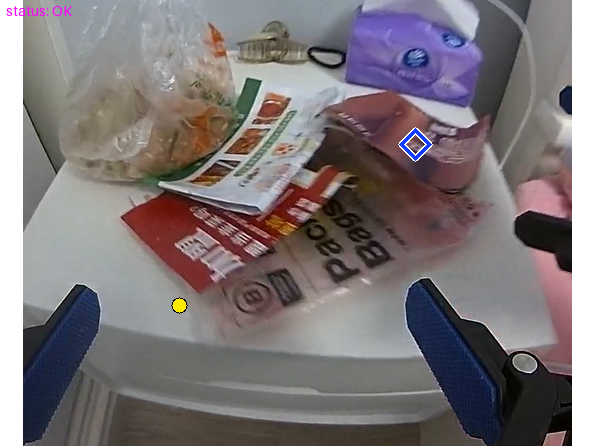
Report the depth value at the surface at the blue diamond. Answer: 27.2 centimetres
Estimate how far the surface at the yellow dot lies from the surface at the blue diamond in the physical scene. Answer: 20.0 centimetres
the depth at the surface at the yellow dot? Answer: 21.6 centimetres
